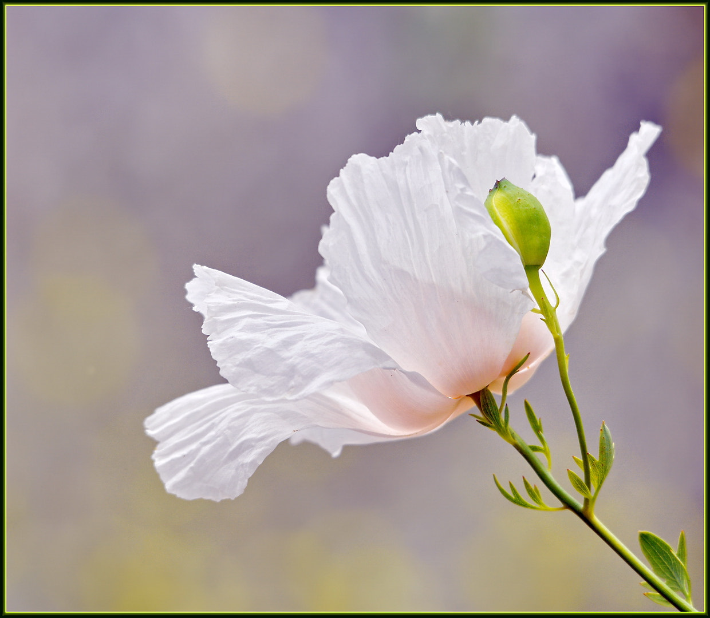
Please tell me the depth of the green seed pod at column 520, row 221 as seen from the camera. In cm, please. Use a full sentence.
From where the picture was taken, the green seed pod at column 520, row 221 is about 20.1 cm away.
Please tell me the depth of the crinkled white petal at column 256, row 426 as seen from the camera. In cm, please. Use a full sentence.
From where the picture was taken, the crinkled white petal at column 256, row 426 is about 22.5 cm away.
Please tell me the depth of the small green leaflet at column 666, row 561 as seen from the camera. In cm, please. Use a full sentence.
From where the picture was taken, the small green leaflet at column 666, row 561 is about 20.6 cm away.
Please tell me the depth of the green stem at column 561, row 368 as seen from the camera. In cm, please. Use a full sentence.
From where the picture was taken, the green stem at column 561, row 368 is about 20.0 cm away.
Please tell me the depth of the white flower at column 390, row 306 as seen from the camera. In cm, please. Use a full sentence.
From where the picture was taken, the white flower at column 390, row 306 is about 21.4 cm away.
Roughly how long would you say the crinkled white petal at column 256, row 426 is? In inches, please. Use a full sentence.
The overall length of the crinkled white petal at column 256, row 426 works out to 2.9 in.
